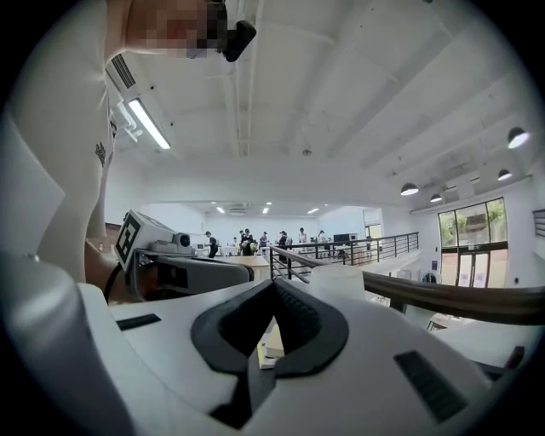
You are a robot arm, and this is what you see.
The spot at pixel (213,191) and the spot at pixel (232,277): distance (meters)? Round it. 3.8
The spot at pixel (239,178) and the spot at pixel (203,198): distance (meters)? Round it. 1.2
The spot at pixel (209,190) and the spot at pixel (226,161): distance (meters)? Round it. 1.0
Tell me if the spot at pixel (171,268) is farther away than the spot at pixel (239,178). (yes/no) No
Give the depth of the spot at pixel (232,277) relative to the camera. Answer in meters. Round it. 0.1
